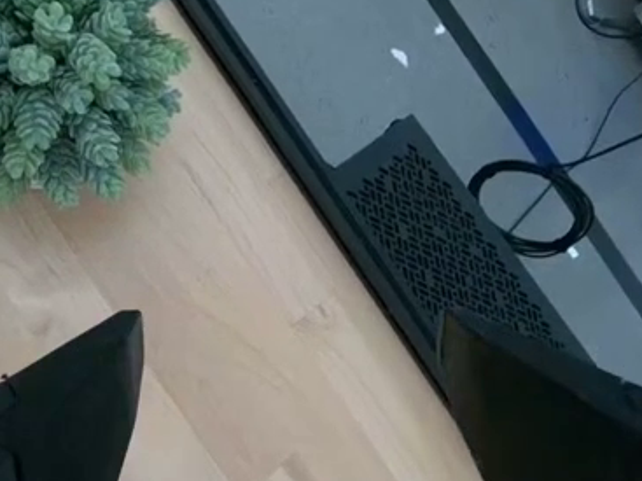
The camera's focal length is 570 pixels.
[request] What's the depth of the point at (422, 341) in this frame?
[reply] About 42 cm
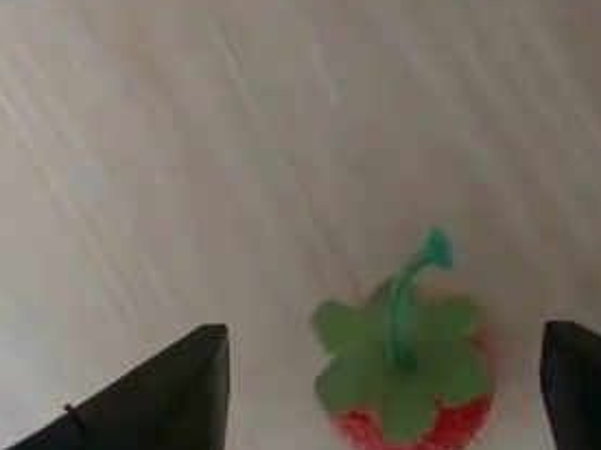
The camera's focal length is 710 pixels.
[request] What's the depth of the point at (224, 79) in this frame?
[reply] About 12 cm
